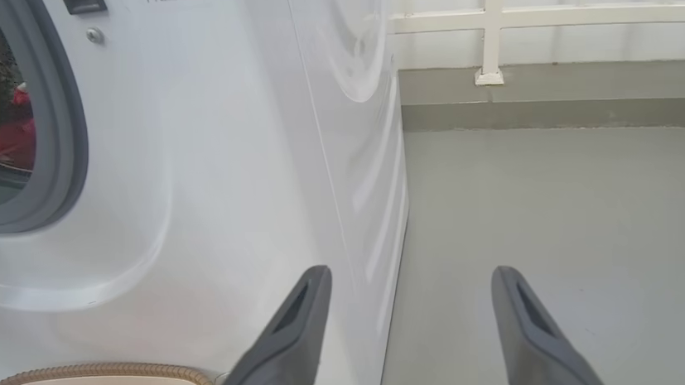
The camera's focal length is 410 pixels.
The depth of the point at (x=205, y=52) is 20.1 cm.
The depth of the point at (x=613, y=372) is 41.4 cm.
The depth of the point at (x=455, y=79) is 93.4 cm.
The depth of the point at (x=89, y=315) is 37.2 cm.
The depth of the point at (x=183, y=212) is 26.9 cm.
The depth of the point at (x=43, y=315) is 38.9 cm.
